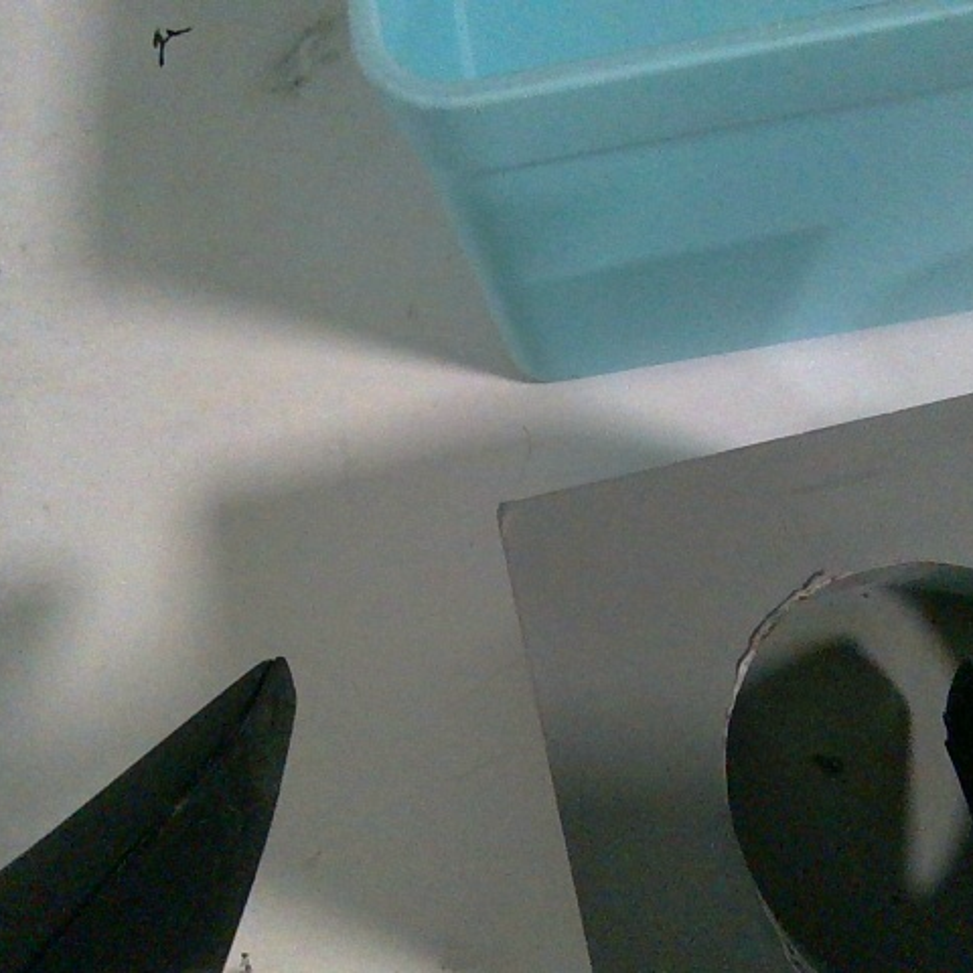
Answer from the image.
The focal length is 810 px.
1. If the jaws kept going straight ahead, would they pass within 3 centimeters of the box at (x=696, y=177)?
no
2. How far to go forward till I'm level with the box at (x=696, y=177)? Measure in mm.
Roughly 51 millimeters ahead of the tips.
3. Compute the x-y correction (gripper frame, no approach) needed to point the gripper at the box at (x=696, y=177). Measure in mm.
You'd move 16 millimeters to the right and 51 millimeters up.
